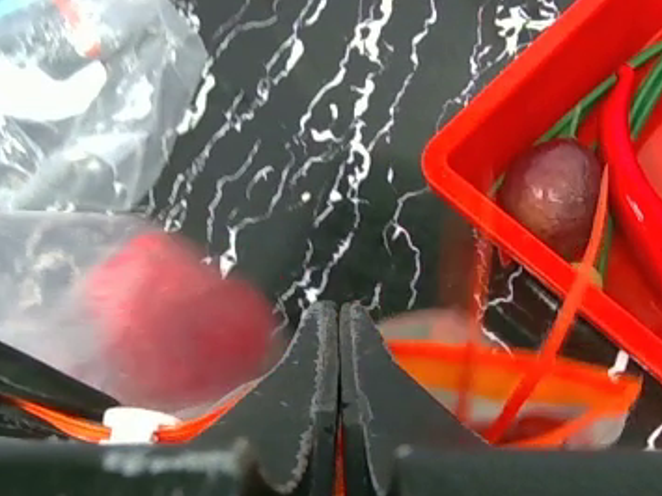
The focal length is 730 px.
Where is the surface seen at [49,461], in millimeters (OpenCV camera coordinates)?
(-13, 10, 35)

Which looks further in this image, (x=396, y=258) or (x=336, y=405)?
(x=396, y=258)

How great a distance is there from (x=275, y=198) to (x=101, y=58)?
20.0 cm

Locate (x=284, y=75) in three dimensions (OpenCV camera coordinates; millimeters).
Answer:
(-35, -129, 542)

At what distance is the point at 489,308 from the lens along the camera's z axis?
0.433 m

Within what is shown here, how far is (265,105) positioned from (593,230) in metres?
0.260

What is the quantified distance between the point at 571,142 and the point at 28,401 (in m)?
0.320

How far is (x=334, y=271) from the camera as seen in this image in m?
0.471

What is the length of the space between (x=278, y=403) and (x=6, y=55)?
564 millimetres

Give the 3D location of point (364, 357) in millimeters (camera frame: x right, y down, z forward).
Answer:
(5, 17, 112)

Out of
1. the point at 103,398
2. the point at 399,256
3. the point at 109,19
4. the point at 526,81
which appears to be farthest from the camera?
the point at 109,19

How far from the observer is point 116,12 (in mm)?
543

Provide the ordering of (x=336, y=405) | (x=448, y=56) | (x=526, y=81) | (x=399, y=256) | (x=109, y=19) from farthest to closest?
1. (x=109, y=19)
2. (x=448, y=56)
3. (x=399, y=256)
4. (x=526, y=81)
5. (x=336, y=405)

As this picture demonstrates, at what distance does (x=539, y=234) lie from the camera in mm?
384

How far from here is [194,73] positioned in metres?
0.567

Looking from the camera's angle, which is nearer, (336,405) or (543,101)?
(336,405)

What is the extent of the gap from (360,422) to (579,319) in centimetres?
35.7

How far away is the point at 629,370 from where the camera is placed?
39.8 cm

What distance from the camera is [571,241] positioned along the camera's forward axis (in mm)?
388

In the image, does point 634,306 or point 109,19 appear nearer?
point 634,306

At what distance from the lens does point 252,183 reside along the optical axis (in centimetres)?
51.5

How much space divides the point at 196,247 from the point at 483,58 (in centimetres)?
23.7

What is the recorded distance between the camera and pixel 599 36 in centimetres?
41.7
